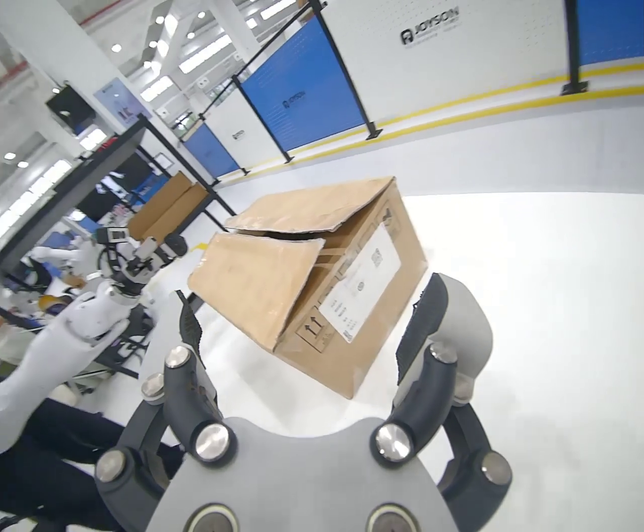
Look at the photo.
Query: Note to self: check how much farther the spot at (219, 294) is from the camera than the spot at (433, 429).
Result: 10.7 in
Query: Tell me how far into the scene the box @ (302, 272) sits, measured from the camera.
Result: 9.6 in
Query: Camera-to-spot at (350, 132) range?
Result: 97.4 in
Query: Is the spot at (445, 121) further away from the camera than the spot at (342, 379)? (yes/no)
Result: Yes
Query: Which is farther away in this picture, the spot at (249, 310) or the spot at (418, 339)?
Result: The spot at (249, 310)
Query: What's the 3D distance the box @ (302, 272) to the spot at (433, 429)?
Result: 7.5 in
